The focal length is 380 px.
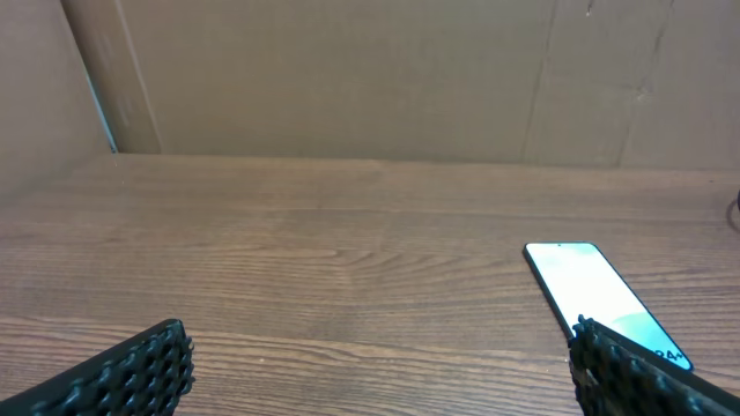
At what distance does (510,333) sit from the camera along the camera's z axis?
307mm

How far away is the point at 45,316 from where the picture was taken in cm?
33.4

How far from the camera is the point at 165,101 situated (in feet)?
2.147

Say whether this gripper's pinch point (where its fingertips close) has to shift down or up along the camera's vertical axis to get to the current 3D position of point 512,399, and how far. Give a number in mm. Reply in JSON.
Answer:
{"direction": "down", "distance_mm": 98}

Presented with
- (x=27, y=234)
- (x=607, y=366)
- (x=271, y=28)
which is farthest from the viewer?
(x=271, y=28)

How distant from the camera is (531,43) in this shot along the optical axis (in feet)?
1.706

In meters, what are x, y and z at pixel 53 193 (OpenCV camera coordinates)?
(-0.469, -0.022, 0.550)

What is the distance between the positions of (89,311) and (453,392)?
12.80 inches

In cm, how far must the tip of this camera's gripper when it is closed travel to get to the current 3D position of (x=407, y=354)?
21.4

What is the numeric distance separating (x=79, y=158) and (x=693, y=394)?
846 millimetres

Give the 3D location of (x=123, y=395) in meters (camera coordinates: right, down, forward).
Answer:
(-0.048, 0.036, 0.072)

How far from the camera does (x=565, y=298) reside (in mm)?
328

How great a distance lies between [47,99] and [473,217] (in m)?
0.692

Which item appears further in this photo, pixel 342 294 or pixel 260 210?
pixel 260 210

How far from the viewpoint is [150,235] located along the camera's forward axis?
0.446 meters

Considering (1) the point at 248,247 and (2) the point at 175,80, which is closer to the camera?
(1) the point at 248,247

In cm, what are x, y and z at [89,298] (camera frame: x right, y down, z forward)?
(-26.6, 8.5, 35.2)

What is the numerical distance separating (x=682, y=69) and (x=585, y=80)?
0.125m

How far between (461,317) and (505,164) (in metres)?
0.349

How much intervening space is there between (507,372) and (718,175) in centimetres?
53.1

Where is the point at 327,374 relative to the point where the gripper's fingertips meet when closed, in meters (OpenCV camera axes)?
(-0.031, 0.089, 0.182)

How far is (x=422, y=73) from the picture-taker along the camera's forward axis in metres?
0.560

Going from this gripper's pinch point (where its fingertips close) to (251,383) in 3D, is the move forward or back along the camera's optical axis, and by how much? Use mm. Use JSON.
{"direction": "forward", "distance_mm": 178}

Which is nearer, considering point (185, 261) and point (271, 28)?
point (185, 261)

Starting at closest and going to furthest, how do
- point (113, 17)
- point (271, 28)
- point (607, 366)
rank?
point (607, 366) → point (271, 28) → point (113, 17)

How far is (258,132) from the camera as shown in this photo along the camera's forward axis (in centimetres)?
65.1

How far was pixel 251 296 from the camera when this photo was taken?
0.351 m
